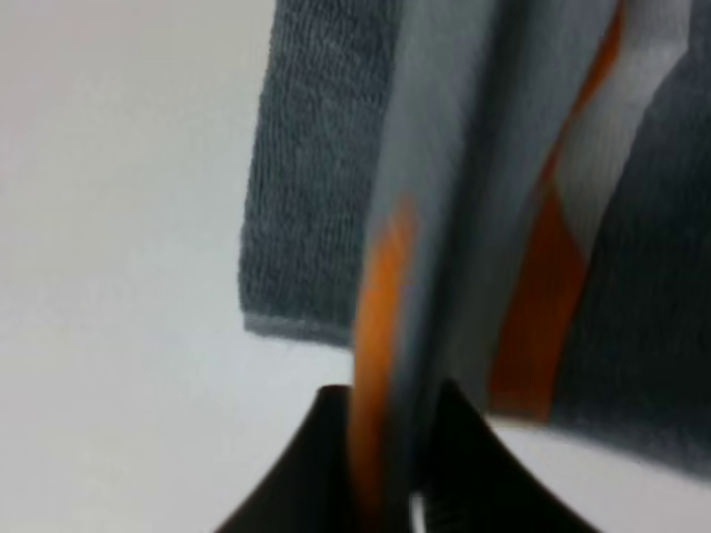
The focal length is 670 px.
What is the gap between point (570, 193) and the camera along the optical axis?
152mm

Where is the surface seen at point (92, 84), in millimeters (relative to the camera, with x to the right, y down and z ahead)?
(-75, -52, 197)

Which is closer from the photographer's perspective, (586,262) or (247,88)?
(586,262)

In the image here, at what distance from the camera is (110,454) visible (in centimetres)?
21.5

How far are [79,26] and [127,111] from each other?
28 millimetres

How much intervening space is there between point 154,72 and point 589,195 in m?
0.122

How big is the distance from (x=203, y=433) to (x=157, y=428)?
1.6cm

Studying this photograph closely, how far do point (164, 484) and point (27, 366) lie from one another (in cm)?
5.8

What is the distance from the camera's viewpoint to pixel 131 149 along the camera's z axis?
7.75 inches

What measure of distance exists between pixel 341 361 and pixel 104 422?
0.265 feet

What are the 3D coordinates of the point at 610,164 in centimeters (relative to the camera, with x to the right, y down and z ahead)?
(5.6, -2.2, 14.9)

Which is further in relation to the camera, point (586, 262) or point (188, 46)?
point (188, 46)

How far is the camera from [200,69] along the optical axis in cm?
18.8

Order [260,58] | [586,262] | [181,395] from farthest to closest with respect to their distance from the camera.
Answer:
[181,395], [260,58], [586,262]

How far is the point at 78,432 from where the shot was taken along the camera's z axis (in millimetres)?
217

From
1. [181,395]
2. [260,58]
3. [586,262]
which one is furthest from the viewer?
[181,395]

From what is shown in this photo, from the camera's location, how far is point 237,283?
193 mm

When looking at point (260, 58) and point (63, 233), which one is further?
point (63, 233)

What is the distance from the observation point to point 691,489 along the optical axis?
0.174m

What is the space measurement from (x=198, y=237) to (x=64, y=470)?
9.2 cm

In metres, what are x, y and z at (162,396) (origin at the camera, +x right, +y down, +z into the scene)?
(-0.058, 0.041, 0.207)

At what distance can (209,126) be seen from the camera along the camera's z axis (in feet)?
0.623

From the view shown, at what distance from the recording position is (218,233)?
0.194 meters
